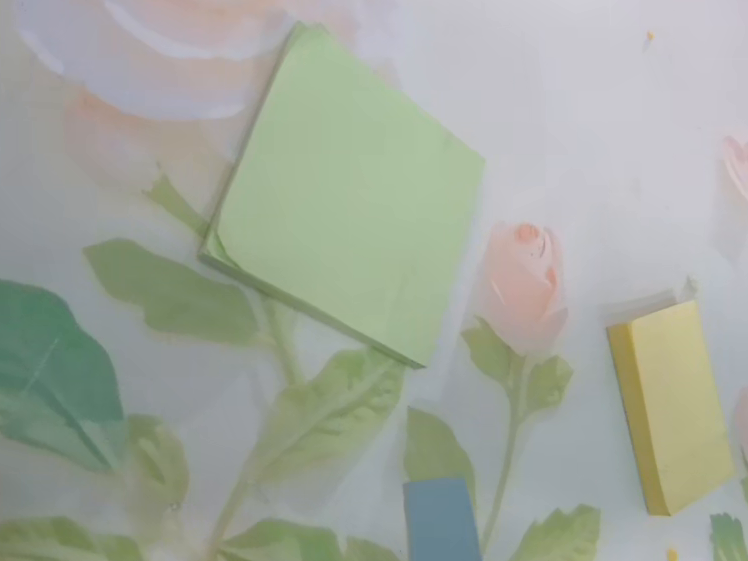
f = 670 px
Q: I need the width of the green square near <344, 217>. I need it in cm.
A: 7.9 centimeters
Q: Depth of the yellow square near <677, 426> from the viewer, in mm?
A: 289 millimeters
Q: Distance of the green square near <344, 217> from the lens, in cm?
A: 21.4 centimeters
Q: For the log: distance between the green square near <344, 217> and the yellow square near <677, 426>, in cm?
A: 16.5 centimeters
